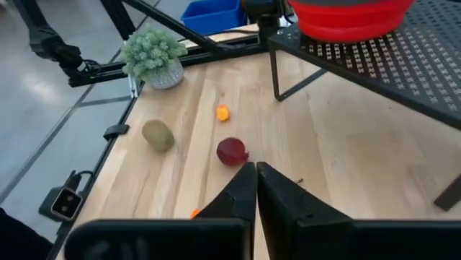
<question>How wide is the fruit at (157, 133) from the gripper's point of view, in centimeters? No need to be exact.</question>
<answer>4 cm</answer>
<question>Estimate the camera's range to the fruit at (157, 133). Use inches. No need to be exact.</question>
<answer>Around 17 in.</answer>
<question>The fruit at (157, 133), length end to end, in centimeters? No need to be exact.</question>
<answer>Roughly 7 cm at its longest.</answer>
